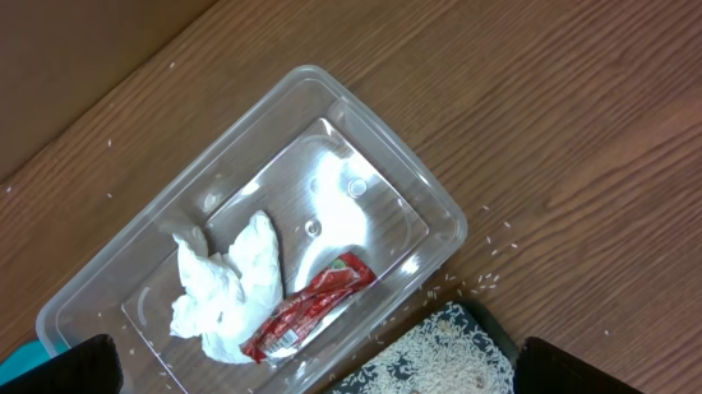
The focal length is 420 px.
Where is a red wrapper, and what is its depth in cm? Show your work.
Pixel: (346, 277)
Opposite edges: (249, 356), (362, 262)
Apparent size = √((362 - 249)² + (356 - 262)²) = 147 px
Actual size ≈ 13.1 cm
Depth = focal length · actual size / apparent size = 420 · 13.1 / 147 = 37.4 cm
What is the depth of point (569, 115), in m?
0.403
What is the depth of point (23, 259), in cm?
45.4
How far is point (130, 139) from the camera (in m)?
0.451
